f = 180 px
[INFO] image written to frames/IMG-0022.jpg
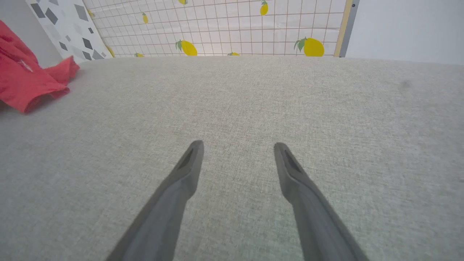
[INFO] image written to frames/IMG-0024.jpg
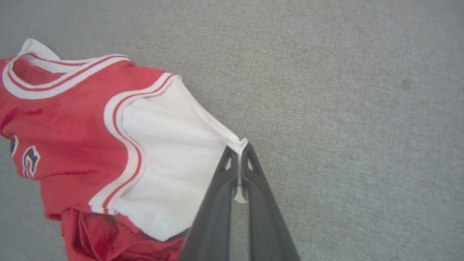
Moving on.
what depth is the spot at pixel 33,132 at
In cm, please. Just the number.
16.1
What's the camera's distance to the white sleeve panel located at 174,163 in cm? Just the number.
14.8
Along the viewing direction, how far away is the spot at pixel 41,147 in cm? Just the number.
16.0
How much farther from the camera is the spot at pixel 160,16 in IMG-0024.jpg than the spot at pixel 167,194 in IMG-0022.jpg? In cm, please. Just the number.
14.6
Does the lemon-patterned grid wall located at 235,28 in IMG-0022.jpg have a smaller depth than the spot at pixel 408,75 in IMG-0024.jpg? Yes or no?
no
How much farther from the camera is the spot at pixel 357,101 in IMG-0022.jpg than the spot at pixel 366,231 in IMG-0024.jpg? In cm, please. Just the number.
4.4
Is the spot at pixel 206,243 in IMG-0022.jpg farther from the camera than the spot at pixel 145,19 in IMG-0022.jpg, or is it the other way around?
spot at pixel 145,19 in IMG-0022.jpg
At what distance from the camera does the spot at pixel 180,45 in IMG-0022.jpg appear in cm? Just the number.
90.8
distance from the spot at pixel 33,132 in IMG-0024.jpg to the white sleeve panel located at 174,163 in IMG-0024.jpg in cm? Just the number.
14.5
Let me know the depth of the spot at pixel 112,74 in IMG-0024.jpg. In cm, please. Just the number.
17.3
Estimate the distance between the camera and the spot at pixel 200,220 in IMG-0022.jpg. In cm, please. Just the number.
11.5
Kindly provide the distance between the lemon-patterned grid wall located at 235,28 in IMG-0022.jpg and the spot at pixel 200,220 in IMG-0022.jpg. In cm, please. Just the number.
82.4
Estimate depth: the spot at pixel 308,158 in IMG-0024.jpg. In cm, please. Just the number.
15.6
